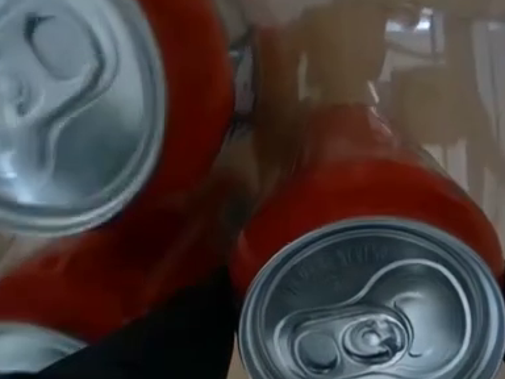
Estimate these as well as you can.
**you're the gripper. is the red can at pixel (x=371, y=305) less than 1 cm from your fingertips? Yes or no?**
No

